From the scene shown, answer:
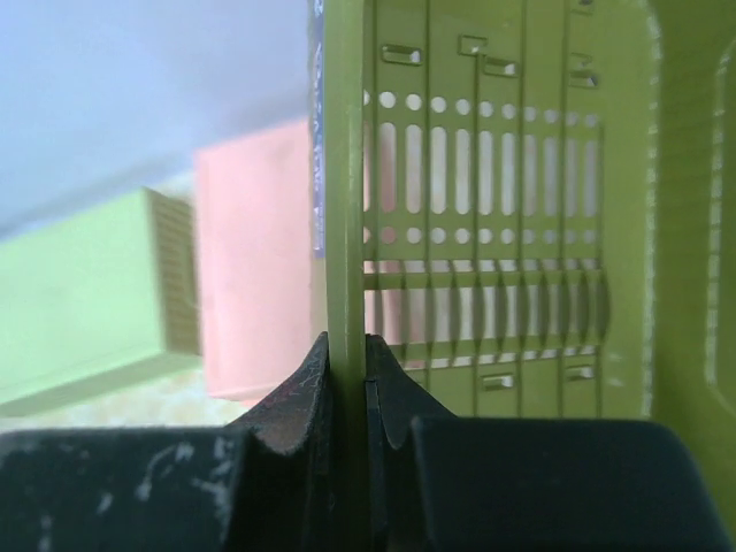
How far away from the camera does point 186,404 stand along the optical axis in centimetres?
51.6

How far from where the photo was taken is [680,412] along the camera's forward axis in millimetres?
236

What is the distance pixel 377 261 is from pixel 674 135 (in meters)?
0.177

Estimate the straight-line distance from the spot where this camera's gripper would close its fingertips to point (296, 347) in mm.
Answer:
271

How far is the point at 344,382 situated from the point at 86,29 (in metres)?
0.456

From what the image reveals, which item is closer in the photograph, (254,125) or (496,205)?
(496,205)

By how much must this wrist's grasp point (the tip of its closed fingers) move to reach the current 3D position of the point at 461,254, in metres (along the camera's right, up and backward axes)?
(0.048, 0.032, -0.062)

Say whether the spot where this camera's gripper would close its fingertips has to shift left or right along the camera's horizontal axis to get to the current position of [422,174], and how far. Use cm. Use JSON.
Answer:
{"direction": "right", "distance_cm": 2.8}

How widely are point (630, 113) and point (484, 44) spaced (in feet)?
0.305

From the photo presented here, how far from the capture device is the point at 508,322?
0.723 ft

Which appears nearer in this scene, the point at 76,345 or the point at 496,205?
the point at 496,205

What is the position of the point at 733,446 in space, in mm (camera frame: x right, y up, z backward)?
(177, -81, -216)

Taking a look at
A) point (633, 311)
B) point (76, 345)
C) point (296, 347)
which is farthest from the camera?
point (76, 345)

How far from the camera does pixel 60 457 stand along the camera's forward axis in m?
0.032

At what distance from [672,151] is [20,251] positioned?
63.2 centimetres

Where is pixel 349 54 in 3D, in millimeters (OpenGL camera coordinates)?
(-4, 53, -106)

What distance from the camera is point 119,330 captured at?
46.1 centimetres

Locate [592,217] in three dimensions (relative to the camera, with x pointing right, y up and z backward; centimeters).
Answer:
(11.8, 3.3, -23.6)

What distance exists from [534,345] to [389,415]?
0.167 metres

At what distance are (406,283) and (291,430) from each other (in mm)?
135

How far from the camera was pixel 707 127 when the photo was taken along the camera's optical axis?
22.4 centimetres

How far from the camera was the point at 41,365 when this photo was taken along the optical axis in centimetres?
47.6

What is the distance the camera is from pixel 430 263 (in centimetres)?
20.6

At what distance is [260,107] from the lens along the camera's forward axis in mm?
543

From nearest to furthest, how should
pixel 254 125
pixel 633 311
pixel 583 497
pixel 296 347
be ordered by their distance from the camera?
pixel 583 497 < pixel 633 311 < pixel 296 347 < pixel 254 125

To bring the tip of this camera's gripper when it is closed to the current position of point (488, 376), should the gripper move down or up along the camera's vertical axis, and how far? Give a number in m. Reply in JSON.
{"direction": "down", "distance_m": 0.027}

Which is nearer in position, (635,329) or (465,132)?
(465,132)
